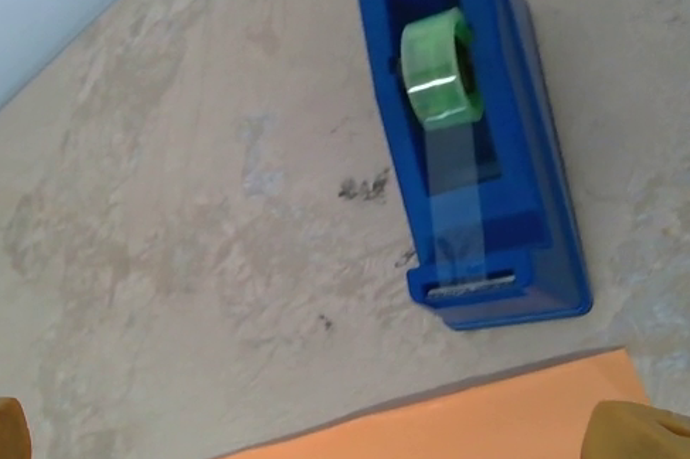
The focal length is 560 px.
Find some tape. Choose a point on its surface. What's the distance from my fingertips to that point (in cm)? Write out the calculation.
Where the fingertips would meet: pixel (313, 437), depth ≈ 9.4 cm
Tape: pixel (438, 80), depth ≈ 19.9 cm
Ahead = object depth − fingertip depth = 19.9 − 9.4 = 10.5 cm
Right of the fingertips ≈ 4.6 cm
Down from the fingertips ≈ -8.8 cm
Distance = √(ahead² + right² + down²) = √(10.5² + 4.6² + (-8.8)²) = 14.5 cm
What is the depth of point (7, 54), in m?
0.575
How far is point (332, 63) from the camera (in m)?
0.326
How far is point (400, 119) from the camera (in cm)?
21.9
